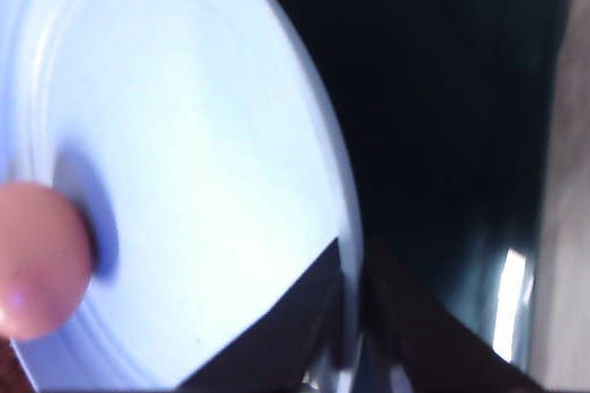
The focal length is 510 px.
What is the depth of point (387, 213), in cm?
14.3
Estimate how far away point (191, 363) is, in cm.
17.9
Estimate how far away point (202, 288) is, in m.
0.169
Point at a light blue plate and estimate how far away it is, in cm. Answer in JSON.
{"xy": [187, 86], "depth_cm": 15.4}
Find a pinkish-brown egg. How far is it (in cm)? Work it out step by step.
Position in the image: (29, 256)
Opposite edges: (39, 185), (39, 337)
Size in the image = 337 - 185 = 152 px
True size: about 5.6 cm
Depth = focal length * true size / size in the image = 510 * 5.6 / 152 = 18.8 cm
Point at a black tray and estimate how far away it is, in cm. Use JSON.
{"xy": [435, 86], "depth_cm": 12.9}
